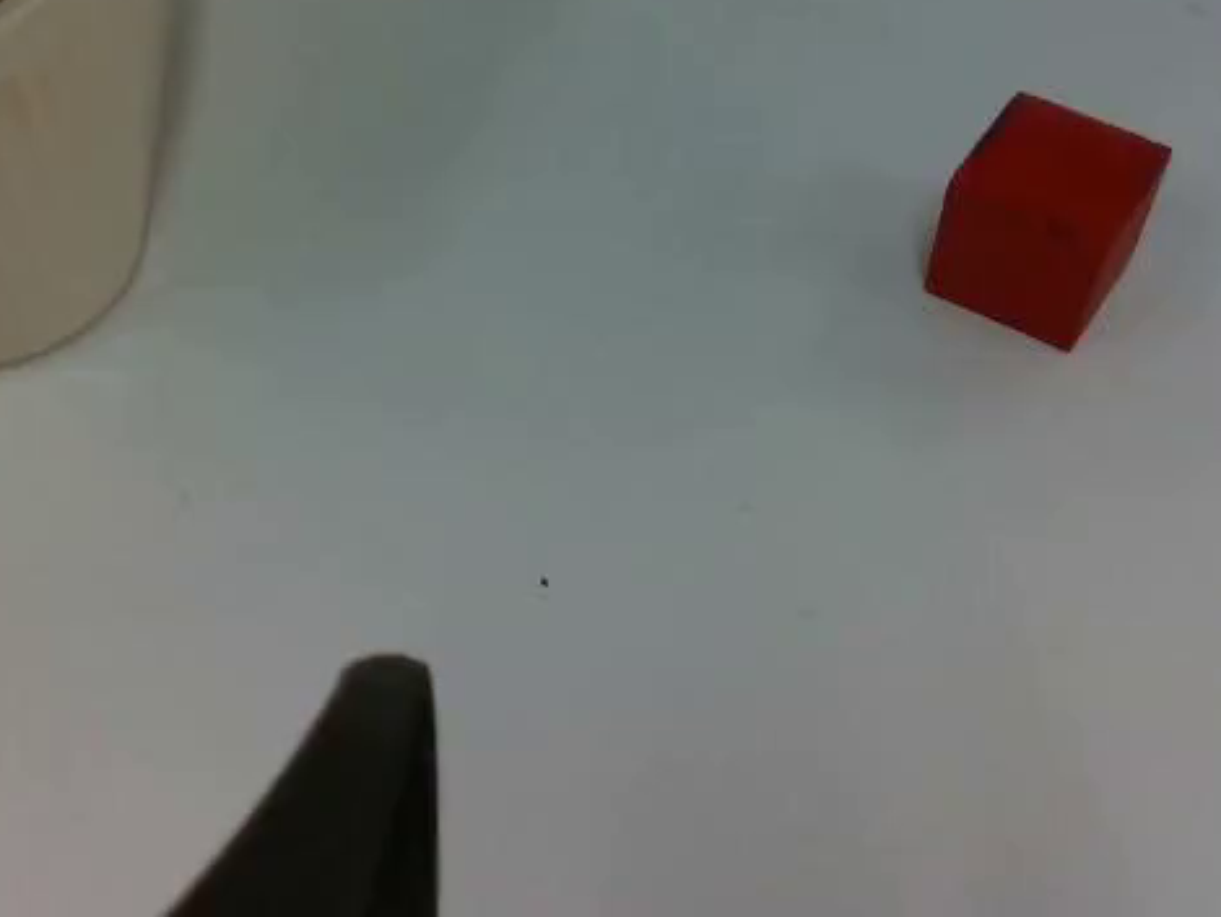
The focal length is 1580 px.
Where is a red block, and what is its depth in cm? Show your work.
Pixel: (1053, 190)
Edge pixels: (997, 322), (1085, 116)
Apparent size = sqrt((1085 - 997)**2 + (322 - 116)**2) = 224 px
Actual size ~ 6.8 cm
Depth = focal length * actual size / apparent size = 1580 * 6.8 / 224 = 48.0 cm
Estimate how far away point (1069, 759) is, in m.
0.407
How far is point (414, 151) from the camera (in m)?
0.569
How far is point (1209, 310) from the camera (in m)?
0.502
